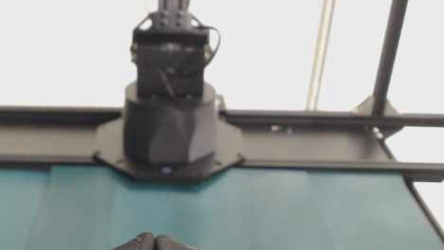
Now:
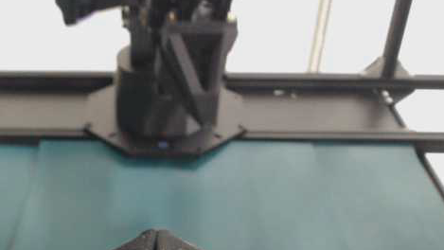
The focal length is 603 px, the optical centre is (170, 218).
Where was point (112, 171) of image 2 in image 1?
[118, 194]
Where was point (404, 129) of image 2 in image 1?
[393, 160]
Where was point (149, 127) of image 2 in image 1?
[153, 153]
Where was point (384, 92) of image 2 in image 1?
[375, 128]
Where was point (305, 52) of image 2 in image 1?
[303, 97]
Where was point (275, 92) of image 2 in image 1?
[273, 127]
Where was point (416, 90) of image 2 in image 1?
[405, 127]
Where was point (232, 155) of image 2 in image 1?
[231, 181]
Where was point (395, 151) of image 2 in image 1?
[384, 179]
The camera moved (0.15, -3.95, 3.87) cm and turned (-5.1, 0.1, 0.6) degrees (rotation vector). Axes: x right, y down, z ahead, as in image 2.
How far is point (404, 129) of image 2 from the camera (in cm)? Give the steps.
Match in image 1: (393, 160)
Lens distortion: small
With the camera's turn undone = (393, 160) rotated by (5.1, -0.1, -0.6) degrees = (394, 103)
Parallax in y = 103 − 129 = -26 px
Pixels from centre = 103 − 218 = -115 px
Depth = (focal length × move down − pixels from centre × move ahead) ÷ parallax = (603 × (-3.95) − (-115) × 3.87) ÷ (-26) = (-2381.85 − (-445.05)) ÷ (-26) = -1936.8 ÷ (-26) = 74.5 cm
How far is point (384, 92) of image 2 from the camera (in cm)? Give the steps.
Match in image 1: (375, 128)
Lens distortion: small
With the camera's turn undone = (375, 128) rotated by (5.1, -0.1, -0.6) degrees = (376, 70)
Parallax in y = 70 − 92 = -22 px
Pixels from centre = 70 − 218 = -148 px
Depth = (focal length × move down − pixels from centre × move ahead) ÷ parallax = (603 × (-3.95) − (-148) × 3.87) ÷ (-22) = (-2381.85 − (-572.76)) ÷ (-22) = -1809.09 ÷ (-22) = 82.2 cm
